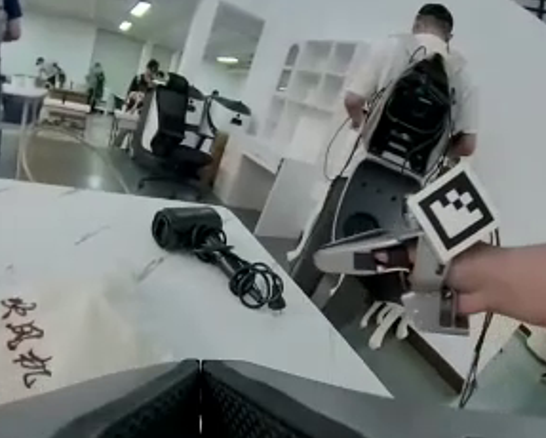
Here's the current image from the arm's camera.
Q: How do the spot at pixel (149, 33) and the spot at pixel (430, 311) compare, which is closer to the camera?
1) the spot at pixel (430, 311) 2) the spot at pixel (149, 33)
A: 1) the spot at pixel (430, 311)
Q: What's the distance to the spot at pixel (436, 286) from the camera position?
1) 0.42 metres 2) 0.17 metres 3) 0.27 metres
A: 3) 0.27 metres
Q: Range to the spot at pixel (280, 82)?
1) 8.44 metres 2) 5.05 metres 3) 3.03 metres
A: 3) 3.03 metres
Q: The spot at pixel (373, 23) — depth?
1) 3.65 metres 2) 2.43 metres
A: 2) 2.43 metres
Q: Work out how far the spot at pixel (217, 355) is from the camera's viewpoint.
1) 0.08 metres 2) 0.33 metres 3) 0.21 metres 4) 0.13 metres
A: 2) 0.33 metres
Q: Judging from the image, how far is the spot at pixel (280, 82) from the spot at pixel (217, 355)?
1) 3.17 metres 2) 12.18 metres 3) 7.78 metres 4) 4.96 metres
A: 1) 3.17 metres
Q: What's the distance to the spot at pixel (67, 18) from the camera position?
1) 6.28 metres 2) 1.55 metres 3) 3.94 metres 4) 2.47 metres
A: 3) 3.94 metres
